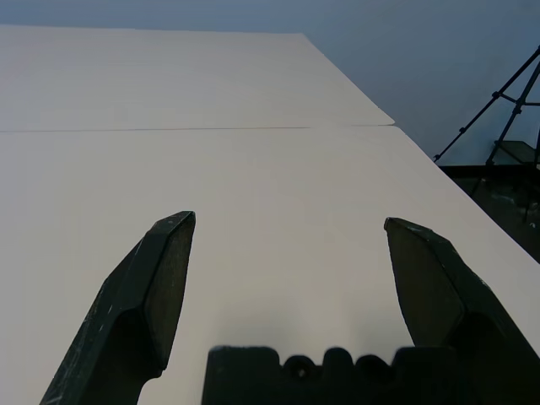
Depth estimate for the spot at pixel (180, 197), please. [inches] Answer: about 11.4 inches
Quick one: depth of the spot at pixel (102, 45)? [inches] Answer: about 24.9 inches
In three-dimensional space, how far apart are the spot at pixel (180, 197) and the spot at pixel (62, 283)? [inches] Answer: about 4.4 inches
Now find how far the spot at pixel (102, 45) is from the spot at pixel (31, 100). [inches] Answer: about 10.5 inches
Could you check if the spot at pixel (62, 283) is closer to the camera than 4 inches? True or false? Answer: false
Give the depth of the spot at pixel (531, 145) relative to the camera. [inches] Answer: about 58.1 inches
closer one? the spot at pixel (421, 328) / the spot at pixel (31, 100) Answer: the spot at pixel (421, 328)
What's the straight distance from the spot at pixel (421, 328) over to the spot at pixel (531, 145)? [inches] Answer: about 72.0 inches
